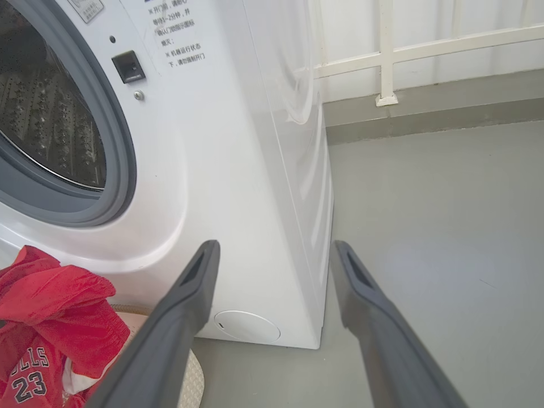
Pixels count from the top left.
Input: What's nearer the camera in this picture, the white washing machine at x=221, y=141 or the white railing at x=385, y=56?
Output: The white washing machine.
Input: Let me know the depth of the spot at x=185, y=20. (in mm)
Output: Approx. 175 mm.
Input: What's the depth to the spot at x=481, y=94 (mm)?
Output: Approx. 843 mm.
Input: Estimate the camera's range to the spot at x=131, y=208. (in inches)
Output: Approx. 13.3 in.
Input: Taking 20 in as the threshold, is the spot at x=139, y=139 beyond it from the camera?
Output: No.
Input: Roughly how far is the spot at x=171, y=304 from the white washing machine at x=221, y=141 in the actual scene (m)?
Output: Approx. 0.171 m.
